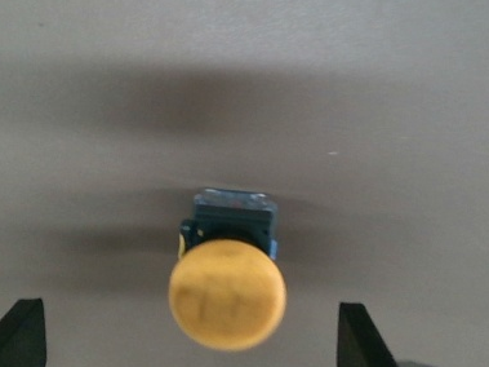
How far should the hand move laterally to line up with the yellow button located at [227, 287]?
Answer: Best guess: 1.0 centimeters right.
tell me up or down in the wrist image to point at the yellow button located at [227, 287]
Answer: Go up to aim at the yellow button located at [227, 287].
